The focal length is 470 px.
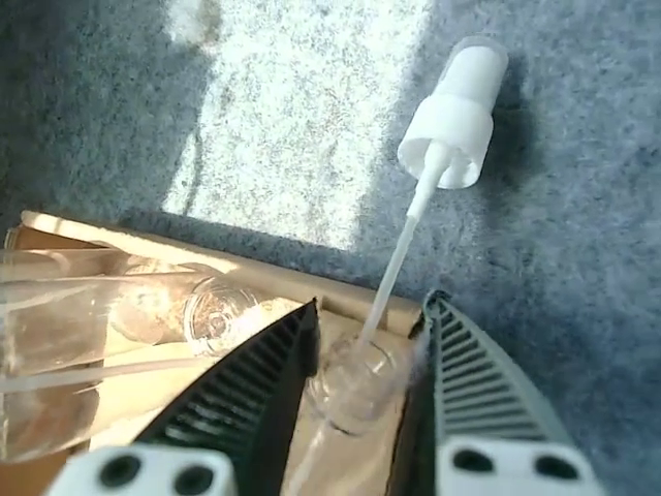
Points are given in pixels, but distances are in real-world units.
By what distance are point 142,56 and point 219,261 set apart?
0.379 ft

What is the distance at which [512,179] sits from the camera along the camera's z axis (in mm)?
143

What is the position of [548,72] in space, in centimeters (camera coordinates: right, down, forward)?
(6.5, -5.2, 13.9)

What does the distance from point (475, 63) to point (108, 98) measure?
16.0cm

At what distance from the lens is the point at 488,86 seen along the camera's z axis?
0.440 ft

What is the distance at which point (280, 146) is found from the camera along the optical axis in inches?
6.89

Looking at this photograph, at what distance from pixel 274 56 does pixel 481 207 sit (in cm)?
9.6

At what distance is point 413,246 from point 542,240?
3.9 centimetres

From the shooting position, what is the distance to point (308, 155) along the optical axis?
6.71 inches

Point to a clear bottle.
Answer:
(354, 384)

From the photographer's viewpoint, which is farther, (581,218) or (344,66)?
(344,66)

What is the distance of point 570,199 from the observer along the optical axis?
0.137 m

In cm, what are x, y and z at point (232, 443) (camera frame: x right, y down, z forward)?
(-1.8, 3.5, 8.5)

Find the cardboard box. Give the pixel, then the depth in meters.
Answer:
(207, 261), 0.143 meters

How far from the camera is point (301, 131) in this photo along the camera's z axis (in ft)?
0.563

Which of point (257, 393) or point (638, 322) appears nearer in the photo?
point (257, 393)

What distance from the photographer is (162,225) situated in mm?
197

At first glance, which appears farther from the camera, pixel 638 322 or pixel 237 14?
pixel 237 14

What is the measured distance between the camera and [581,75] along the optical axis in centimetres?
13.6
